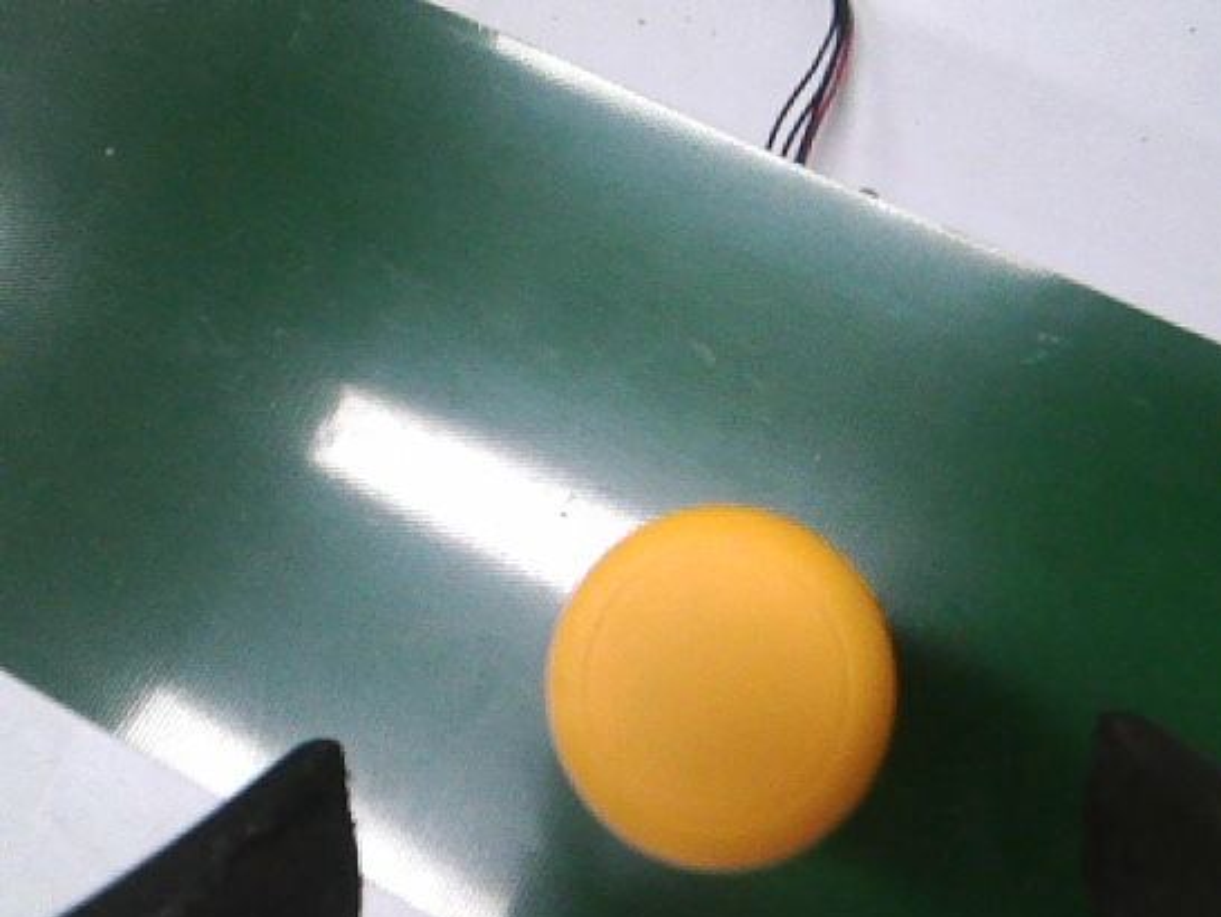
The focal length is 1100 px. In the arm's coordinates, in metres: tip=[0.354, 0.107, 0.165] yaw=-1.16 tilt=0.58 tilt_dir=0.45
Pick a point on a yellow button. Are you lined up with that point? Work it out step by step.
Yellow button: at (723, 658)
Going straight down, the gripper lands at: (739, 810)
Offset right in the image ≈ 0.000 m
Offset up in the image ≈ 0.017 m
Image right, in the arm's axes = (cos(yaw), sin(yaw)) = (cos(-1.16), sin(-1.16)) = (0.399, -0.917)
Image up, in the arm's axes = (-sin(yaw), cos(yaw)) = (0.917, 0.399)
Move = offset right × image right + offset up × image up = 0.000 × (0.399, -0.917) + 0.017 × (0.917, 0.399) = (0.016, 0.007) m
Target = tip + move = (0.354, 0.107) + (0.016, 0.007) = (0.370, 0.114) m
Distance to move = √(0.016² + 0.007²) = 0.017 m
Lined up (within 0.02 m)? 0.017 < 0.02, so yes
